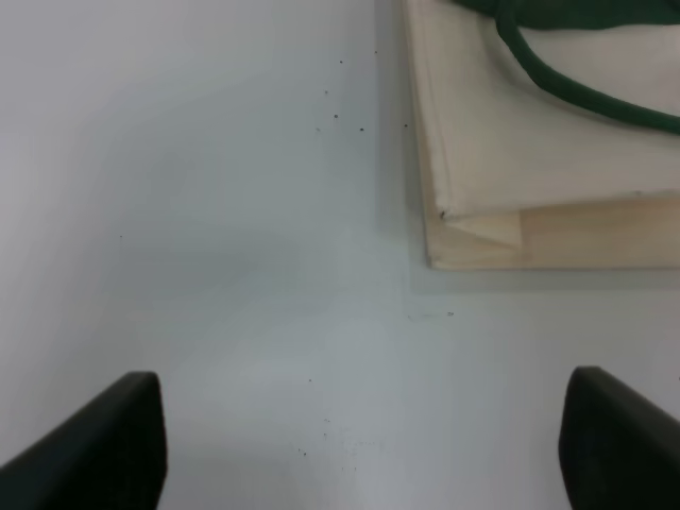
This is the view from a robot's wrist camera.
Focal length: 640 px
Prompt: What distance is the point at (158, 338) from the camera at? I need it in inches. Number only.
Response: 16

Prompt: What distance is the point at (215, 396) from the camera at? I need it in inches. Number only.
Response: 15

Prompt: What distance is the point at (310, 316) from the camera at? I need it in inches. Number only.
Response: 16

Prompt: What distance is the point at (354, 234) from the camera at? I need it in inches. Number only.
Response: 17

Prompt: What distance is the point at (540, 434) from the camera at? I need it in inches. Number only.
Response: 14

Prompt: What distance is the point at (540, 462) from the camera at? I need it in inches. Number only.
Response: 14

